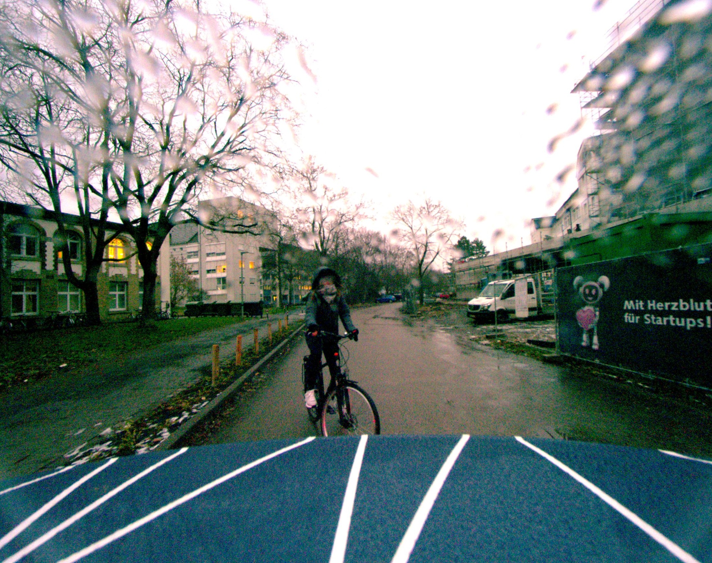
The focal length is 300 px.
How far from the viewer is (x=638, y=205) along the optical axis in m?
22.2

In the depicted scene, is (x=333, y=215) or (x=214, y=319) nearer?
(x=214, y=319)

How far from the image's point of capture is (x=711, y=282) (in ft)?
11.5

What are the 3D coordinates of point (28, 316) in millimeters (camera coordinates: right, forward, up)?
(-20332, 19390, -2186)

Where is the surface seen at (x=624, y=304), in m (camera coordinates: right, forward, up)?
(4.30, 4.64, -0.36)

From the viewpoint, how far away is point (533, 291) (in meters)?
7.34

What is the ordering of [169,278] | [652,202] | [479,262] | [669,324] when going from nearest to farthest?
[669,324]
[652,202]
[169,278]
[479,262]

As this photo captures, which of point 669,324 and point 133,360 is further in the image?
point 133,360

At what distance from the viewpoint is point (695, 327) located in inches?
145

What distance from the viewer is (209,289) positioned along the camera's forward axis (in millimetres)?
55597

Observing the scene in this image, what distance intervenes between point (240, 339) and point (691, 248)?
475 inches

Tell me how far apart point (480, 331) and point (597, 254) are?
6970 mm

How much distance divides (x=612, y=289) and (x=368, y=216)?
2573 centimetres

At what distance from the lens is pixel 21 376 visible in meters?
6.53

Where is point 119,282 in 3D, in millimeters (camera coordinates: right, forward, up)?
(-18489, 24195, -128)

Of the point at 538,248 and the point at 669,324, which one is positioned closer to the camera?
the point at 669,324

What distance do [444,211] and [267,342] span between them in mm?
24487

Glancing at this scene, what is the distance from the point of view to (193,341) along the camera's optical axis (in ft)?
36.6

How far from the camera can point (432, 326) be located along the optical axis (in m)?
15.2

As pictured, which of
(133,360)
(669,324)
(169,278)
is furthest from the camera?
(169,278)

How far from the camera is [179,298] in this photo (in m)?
47.2

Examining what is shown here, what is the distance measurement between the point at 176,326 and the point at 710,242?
20.5 m

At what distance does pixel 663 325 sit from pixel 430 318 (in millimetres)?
15671
